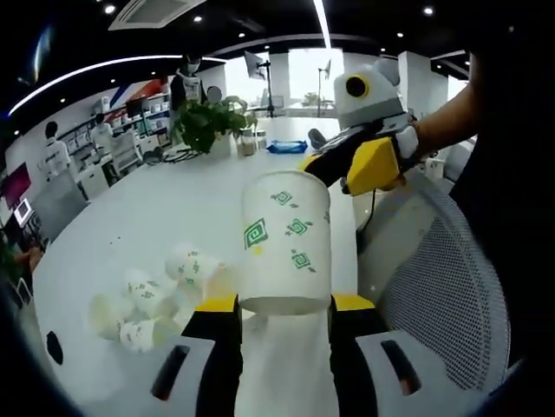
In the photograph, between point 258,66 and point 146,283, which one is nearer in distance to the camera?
point 146,283

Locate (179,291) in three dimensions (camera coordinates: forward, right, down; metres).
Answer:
(0.260, -0.180, 0.146)

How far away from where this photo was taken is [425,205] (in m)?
0.229

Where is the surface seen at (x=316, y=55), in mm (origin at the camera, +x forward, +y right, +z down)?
(4030, 1026, -4581)

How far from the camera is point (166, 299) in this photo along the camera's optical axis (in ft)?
0.682

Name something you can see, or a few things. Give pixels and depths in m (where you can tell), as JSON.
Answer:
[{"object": "wide white table", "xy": [218, 200], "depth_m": 0.501}, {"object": "potted plant", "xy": [201, 123], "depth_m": 0.620}, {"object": "held paper cup", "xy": [286, 242]}]

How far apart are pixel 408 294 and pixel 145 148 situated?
3462 mm

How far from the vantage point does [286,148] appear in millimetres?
781

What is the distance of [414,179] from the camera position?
25.7 cm

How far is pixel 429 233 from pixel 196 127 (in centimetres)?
80.7

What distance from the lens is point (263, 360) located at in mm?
176

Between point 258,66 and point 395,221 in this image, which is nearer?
point 395,221

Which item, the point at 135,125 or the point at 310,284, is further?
the point at 135,125

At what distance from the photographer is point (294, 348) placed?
0.619ft

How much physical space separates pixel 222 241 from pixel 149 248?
19.2cm

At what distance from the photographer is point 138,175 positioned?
0.772m

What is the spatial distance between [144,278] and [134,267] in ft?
0.448

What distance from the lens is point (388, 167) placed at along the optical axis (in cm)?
11.9
